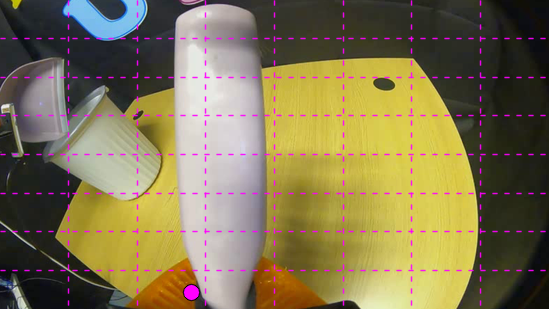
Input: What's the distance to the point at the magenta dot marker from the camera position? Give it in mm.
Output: 81 millimetres from the camera.
